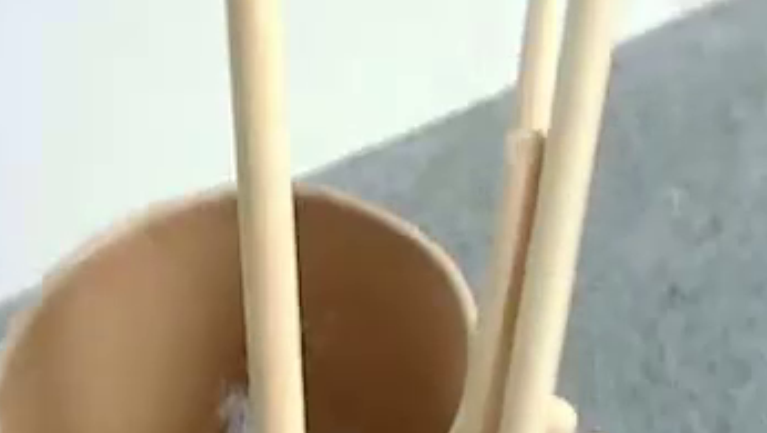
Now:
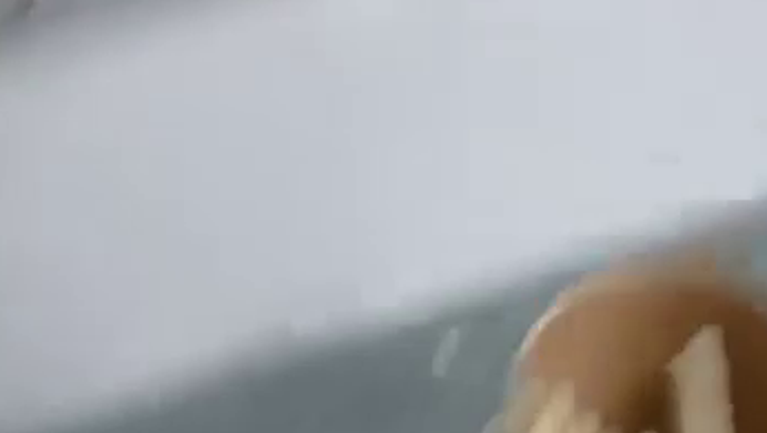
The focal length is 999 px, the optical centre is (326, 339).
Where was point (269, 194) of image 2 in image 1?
out of view
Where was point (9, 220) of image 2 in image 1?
out of view
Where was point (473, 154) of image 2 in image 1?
[68, 82]
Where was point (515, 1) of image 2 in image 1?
out of view
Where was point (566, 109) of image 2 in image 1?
[180, 24]
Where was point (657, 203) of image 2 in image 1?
[305, 139]
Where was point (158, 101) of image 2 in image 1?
out of view
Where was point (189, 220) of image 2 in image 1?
out of view
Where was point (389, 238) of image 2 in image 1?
out of view
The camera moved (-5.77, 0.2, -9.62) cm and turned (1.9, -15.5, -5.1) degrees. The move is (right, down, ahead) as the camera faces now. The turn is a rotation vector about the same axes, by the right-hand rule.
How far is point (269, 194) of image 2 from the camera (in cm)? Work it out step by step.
Match in image 1: out of view, so can't triangulate
Depth by eye: about 50.1 cm
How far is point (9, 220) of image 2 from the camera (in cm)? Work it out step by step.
Match in image 1: out of view, so can't triangulate
Depth by eye: about 48.5 cm
